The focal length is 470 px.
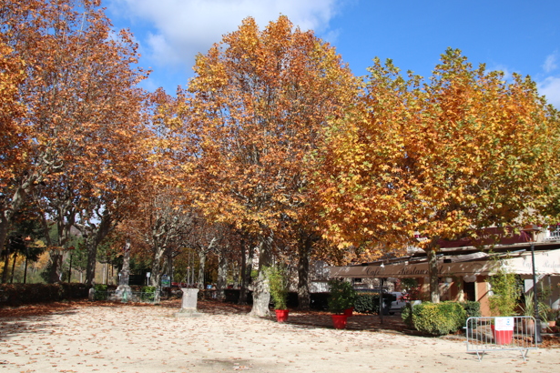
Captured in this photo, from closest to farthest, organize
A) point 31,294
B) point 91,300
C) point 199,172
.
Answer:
point 199,172 → point 31,294 → point 91,300

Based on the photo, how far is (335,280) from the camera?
19.0m

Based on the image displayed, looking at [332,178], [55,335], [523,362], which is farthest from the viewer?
[332,178]

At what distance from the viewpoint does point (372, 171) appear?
16.4 metres

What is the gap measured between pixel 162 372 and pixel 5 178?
52.4ft

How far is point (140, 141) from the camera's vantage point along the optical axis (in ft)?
83.3

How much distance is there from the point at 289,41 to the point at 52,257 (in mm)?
21522

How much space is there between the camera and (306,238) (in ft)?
94.7

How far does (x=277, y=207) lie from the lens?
2129 cm

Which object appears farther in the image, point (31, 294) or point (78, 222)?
point (78, 222)

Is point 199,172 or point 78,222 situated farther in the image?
point 78,222

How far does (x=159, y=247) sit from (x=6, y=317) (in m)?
15.6

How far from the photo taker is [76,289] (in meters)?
32.7

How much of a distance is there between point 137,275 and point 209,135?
47.6m

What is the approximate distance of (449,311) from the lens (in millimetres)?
16288

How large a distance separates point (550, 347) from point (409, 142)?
7.40 metres

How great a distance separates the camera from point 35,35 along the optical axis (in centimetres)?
2145

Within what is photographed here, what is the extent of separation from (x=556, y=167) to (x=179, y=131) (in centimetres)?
1601

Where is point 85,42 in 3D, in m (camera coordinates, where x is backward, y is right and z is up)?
(-23.33, -9.61, 7.13)

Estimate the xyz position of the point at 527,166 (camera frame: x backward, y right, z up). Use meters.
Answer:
(-14.71, 7.85, 0.62)

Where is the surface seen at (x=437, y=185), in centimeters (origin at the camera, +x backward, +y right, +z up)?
(-1545, 521, 5)

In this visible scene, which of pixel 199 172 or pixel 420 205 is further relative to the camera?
pixel 199 172

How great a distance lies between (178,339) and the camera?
46.7 feet
